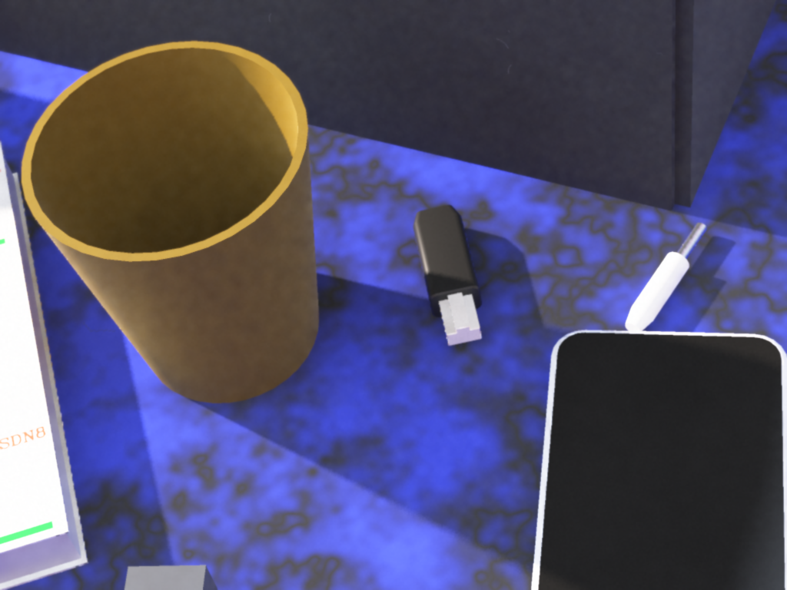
Compute the depth of the cup at <180, 185> in camera coordinates. In mm, please.
566 mm
Point <218, 497> — depth (mm)?
538 mm
I'm wondering how far point <218, 497> is from the cup at <180, 185>. In mm, please.
110 mm
